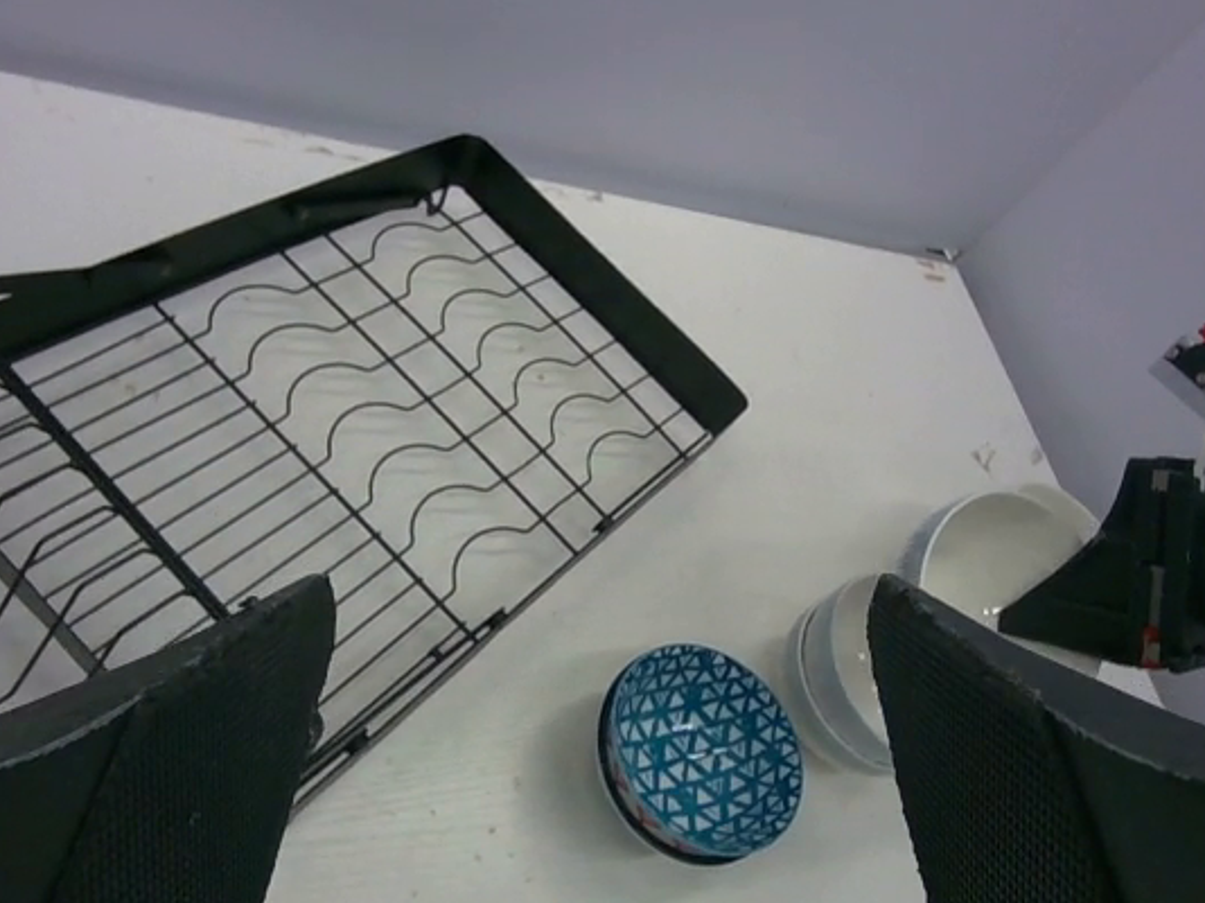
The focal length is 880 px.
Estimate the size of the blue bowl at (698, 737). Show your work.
Physical size ≈ 11.7 cm
Opposite edges: (646, 653), (747, 855)
Size in pixels = √((747 − 646)² + (855 − 653)²) = 226 px
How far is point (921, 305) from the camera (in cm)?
89.6
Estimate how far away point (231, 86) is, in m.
0.63
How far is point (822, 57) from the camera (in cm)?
73.0
